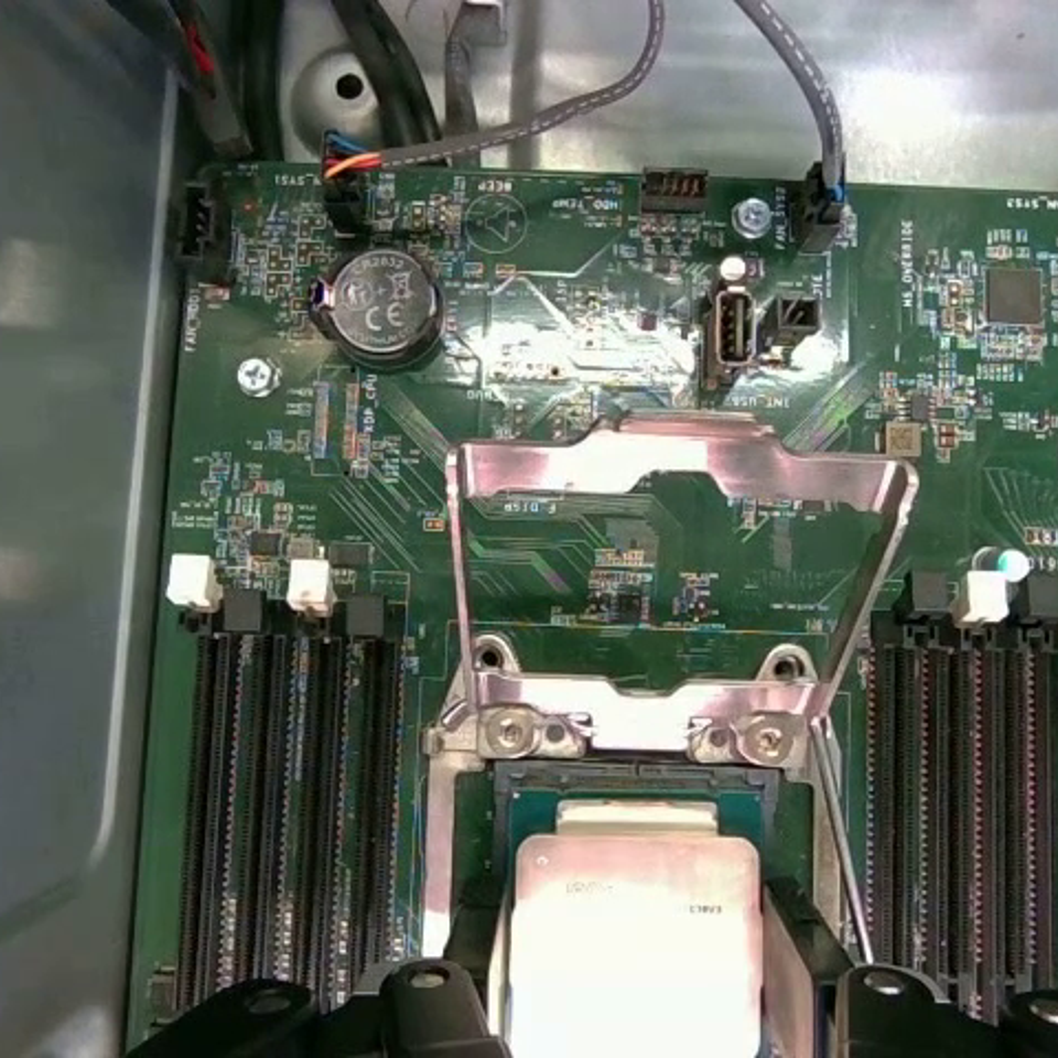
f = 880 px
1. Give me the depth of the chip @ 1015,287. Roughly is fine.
~17 cm.
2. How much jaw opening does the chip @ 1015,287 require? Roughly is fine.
~1 cm.
